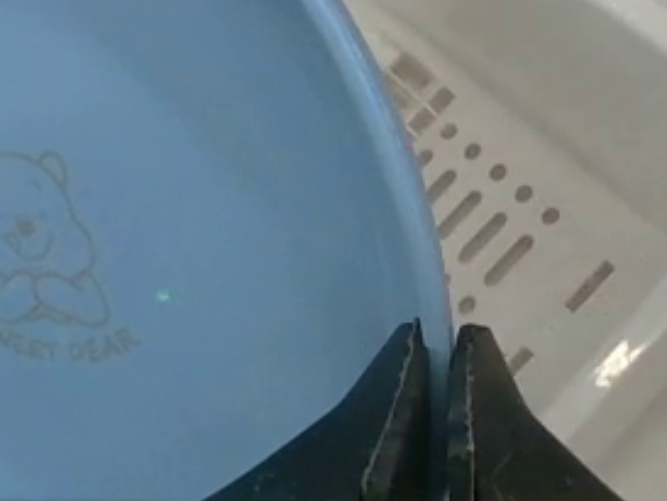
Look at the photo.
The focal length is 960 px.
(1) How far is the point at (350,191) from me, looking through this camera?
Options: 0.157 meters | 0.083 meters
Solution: 0.157 meters
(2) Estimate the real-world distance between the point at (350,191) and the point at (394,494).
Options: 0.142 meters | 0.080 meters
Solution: 0.080 meters
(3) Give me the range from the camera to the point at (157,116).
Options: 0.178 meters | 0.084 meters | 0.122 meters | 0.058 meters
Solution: 0.178 meters
